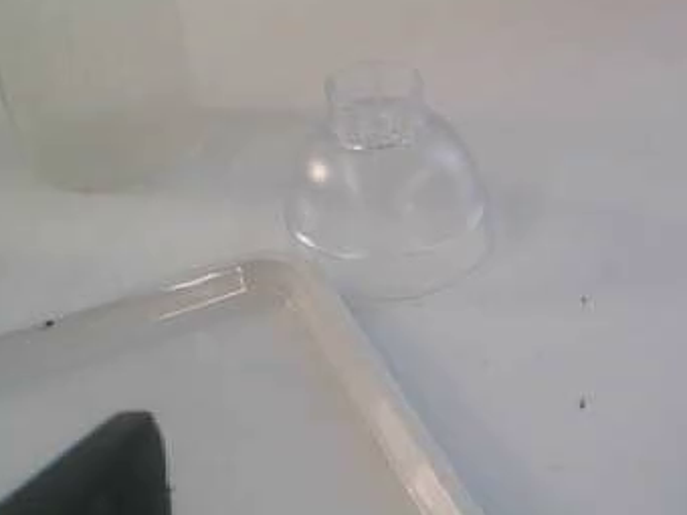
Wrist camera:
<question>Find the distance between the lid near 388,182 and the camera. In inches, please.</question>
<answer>Estimated at 15.4 inches.</answer>
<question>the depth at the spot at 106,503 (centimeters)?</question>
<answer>That's 10.2 centimeters.</answer>
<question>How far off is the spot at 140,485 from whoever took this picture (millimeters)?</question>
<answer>Estimated at 111 millimeters.</answer>
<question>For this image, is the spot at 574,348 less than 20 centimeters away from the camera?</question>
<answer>No.</answer>
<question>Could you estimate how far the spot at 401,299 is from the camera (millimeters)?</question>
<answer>The spot at 401,299 sits about 401 millimeters away.</answer>
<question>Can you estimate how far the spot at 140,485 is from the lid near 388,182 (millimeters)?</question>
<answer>287 millimeters or so.</answer>
